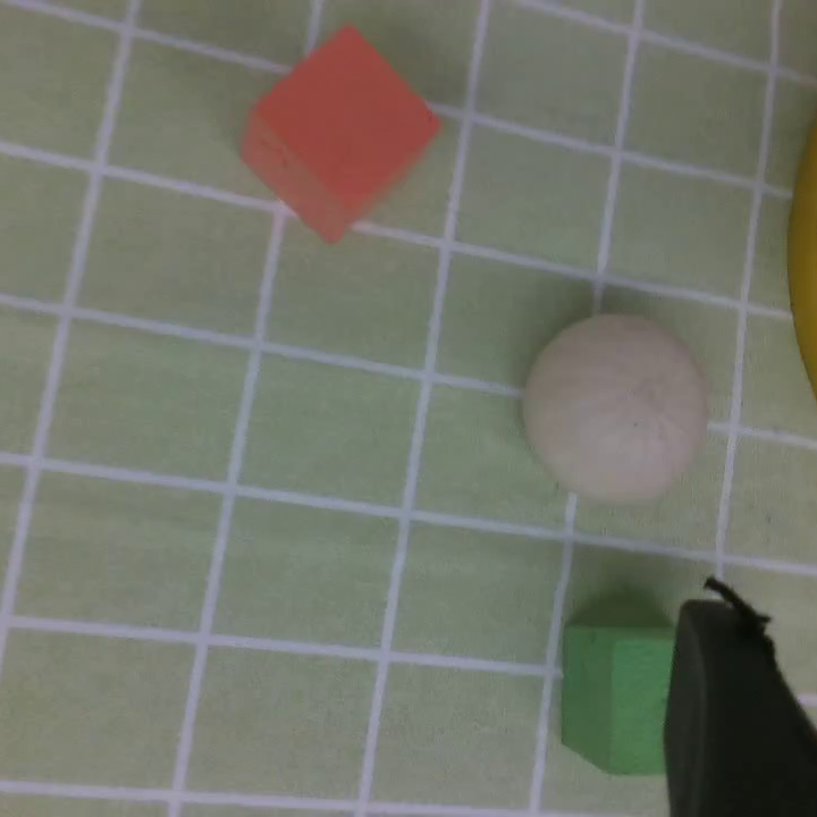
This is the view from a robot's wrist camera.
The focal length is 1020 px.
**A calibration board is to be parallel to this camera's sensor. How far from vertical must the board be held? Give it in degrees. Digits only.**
75

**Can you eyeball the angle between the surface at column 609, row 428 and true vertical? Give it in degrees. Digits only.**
64

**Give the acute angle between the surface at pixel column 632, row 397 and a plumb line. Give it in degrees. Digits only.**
74

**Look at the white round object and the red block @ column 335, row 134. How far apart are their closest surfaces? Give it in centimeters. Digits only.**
6.0

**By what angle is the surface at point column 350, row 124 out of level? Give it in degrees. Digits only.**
2

